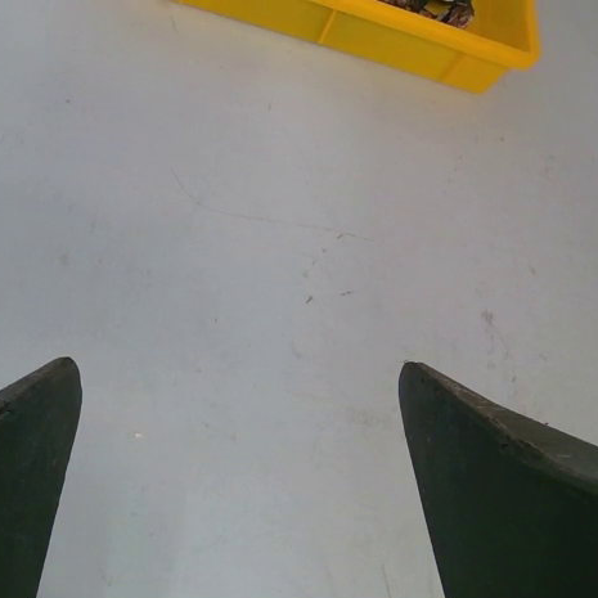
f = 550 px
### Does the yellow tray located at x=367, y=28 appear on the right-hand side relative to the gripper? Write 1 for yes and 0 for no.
1

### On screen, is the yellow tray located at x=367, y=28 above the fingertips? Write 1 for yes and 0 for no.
1

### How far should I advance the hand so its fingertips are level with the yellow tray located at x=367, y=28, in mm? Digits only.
403

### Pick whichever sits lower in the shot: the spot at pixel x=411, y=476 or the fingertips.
the spot at pixel x=411, y=476

